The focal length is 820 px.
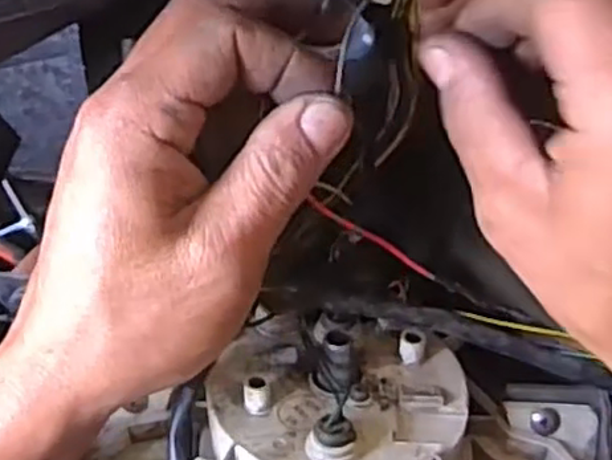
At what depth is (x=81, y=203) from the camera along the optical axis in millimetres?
232

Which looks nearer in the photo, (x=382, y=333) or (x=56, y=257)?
(x=56, y=257)

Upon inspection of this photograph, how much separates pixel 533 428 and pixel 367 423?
0.073m

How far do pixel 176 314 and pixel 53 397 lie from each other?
4.6cm

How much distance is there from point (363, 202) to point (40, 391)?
0.200 meters

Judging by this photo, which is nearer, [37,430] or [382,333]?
[37,430]

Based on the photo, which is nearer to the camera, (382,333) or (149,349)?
(149,349)

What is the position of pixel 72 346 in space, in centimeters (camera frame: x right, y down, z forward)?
(-6.8, 3.4, 23.6)

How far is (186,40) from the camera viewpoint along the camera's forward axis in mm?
238

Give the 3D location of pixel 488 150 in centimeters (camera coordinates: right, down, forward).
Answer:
(5.5, -2.3, 25.4)

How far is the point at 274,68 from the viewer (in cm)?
24.7

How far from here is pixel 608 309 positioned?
24.0 centimetres

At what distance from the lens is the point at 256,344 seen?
1.120 feet

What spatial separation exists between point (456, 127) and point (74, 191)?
0.384 ft

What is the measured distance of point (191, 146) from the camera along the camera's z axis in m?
0.240

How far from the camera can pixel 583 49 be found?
8.70 inches

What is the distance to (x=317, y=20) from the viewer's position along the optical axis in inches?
10.49

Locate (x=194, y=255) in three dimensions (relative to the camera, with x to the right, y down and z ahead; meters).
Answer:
(-0.032, 0.007, 0.232)

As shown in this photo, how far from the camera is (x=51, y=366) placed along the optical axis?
0.239 meters

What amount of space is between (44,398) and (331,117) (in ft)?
0.391

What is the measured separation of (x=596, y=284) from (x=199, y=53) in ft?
0.425
